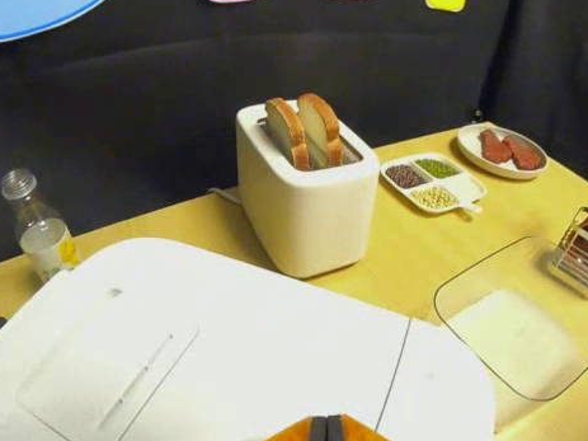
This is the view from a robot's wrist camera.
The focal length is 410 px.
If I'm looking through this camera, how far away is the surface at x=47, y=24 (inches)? ~15.3 in
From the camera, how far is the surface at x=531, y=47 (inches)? ~29.8 in
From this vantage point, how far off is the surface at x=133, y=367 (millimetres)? ~172 mm
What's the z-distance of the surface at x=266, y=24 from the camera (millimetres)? ~570 mm
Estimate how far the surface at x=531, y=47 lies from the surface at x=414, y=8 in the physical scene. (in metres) ~0.327 m
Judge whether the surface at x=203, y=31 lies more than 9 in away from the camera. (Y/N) Y
